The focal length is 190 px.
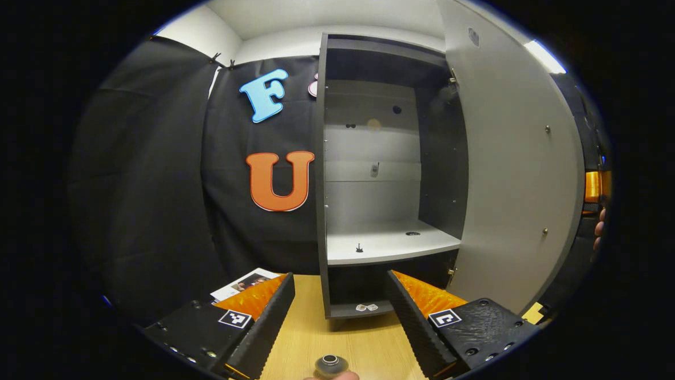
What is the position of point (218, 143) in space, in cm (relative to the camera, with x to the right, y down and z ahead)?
(-57.2, -25.7, 72.2)

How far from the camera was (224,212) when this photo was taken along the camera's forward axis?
2.442 feet

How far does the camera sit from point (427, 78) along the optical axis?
0.449 meters

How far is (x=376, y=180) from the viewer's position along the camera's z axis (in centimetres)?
59.9

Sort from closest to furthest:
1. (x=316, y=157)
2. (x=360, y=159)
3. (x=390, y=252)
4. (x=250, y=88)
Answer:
(x=316, y=157), (x=390, y=252), (x=360, y=159), (x=250, y=88)

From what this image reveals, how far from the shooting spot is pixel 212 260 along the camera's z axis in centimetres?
69.4

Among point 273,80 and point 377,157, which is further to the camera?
point 273,80

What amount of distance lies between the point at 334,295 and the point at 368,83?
822 mm

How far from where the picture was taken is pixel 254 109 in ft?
2.410

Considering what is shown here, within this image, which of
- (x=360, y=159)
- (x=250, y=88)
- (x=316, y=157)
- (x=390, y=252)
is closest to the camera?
(x=316, y=157)

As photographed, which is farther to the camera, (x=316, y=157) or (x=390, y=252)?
(x=390, y=252)

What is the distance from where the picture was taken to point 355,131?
1.919 feet

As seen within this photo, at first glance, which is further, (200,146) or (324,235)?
(200,146)

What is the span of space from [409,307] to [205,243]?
919 millimetres

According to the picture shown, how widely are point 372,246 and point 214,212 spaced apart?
0.757 m

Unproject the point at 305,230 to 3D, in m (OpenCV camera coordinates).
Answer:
(-0.141, 0.202, 0.782)

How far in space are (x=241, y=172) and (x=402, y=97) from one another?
768 millimetres

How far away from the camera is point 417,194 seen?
61.7cm

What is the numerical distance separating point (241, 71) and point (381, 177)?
977mm

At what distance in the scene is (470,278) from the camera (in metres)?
0.299

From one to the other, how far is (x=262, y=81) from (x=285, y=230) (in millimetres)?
849

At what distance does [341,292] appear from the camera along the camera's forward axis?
462 millimetres

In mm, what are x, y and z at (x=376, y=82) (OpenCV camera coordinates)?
(142, -467, 577)
